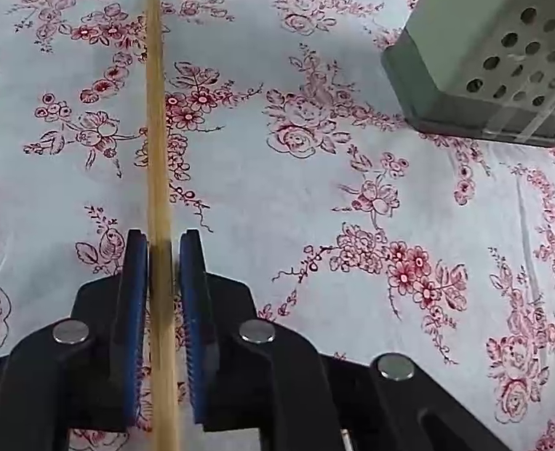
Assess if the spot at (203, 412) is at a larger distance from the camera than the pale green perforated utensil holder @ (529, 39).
no
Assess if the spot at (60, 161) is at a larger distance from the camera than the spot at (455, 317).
no
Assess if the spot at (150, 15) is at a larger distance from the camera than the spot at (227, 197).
yes
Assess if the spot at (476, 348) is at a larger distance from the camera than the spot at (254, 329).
yes
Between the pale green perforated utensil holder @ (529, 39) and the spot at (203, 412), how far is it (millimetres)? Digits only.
180
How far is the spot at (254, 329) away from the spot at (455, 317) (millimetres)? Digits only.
100
